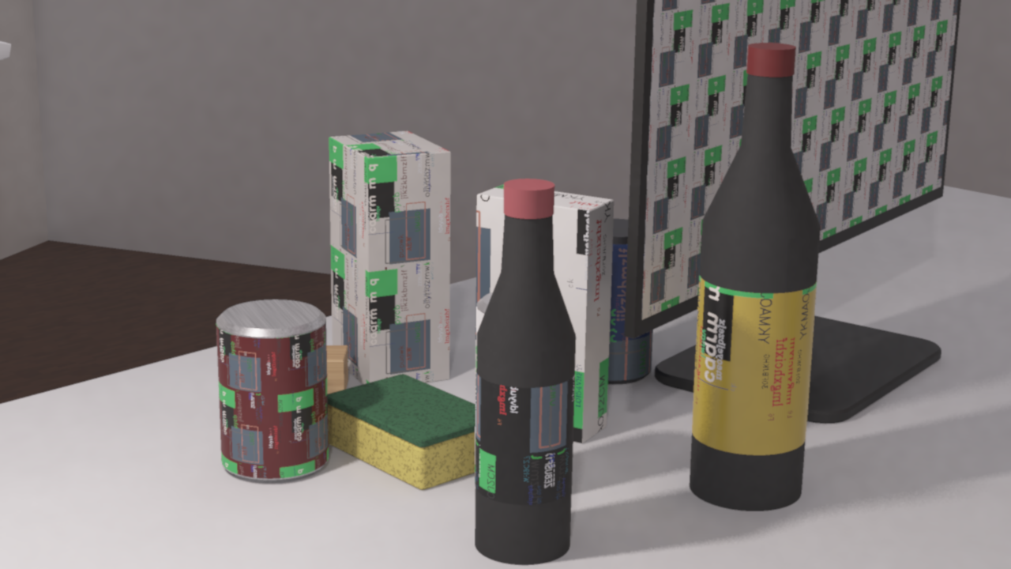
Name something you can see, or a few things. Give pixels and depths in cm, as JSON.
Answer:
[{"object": "box", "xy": [391, 254], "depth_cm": 126.5}, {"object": "can", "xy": [272, 390], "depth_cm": 109.3}]

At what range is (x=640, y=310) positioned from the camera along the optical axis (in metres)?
1.12

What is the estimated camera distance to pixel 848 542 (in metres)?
1.04

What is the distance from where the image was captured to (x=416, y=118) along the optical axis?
4.27 metres

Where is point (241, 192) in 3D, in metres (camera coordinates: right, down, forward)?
(-0.724, -0.252, 4.505)

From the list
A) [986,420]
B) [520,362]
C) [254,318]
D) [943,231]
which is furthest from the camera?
[943,231]

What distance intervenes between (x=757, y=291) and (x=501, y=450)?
19.6 centimetres

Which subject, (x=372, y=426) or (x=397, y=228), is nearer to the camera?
(x=372, y=426)

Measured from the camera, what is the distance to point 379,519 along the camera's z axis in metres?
1.06

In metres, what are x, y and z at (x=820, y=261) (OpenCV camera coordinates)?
(0.320, -0.023, 1.669)

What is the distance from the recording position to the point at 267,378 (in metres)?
1.09

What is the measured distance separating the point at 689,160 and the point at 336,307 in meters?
0.35

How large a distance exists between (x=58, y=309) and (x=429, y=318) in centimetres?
303.8

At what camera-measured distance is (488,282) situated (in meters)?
1.20

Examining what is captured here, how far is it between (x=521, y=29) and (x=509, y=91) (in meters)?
0.16

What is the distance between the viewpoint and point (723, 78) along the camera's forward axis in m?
1.16

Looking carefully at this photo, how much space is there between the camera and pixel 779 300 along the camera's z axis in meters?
1.04

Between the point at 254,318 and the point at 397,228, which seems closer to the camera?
the point at 254,318
